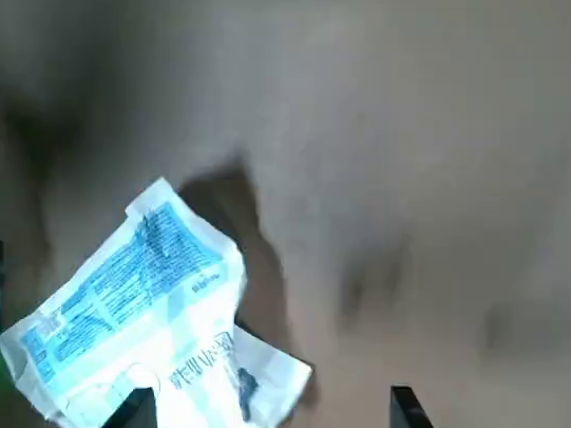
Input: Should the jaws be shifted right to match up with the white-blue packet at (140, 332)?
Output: no
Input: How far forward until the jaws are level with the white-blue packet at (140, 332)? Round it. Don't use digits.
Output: seven centimetres
